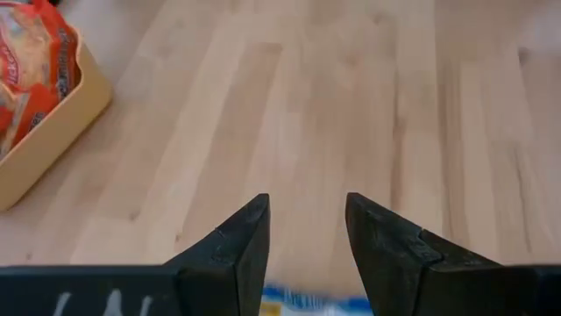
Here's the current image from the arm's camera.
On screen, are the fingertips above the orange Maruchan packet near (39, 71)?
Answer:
No.
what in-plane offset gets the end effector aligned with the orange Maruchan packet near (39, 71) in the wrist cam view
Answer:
24.4 centimeters left, 4.4 centimeters up.
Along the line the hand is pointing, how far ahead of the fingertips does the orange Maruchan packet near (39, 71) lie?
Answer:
18.5 centimeters.
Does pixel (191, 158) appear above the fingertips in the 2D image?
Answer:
Yes.
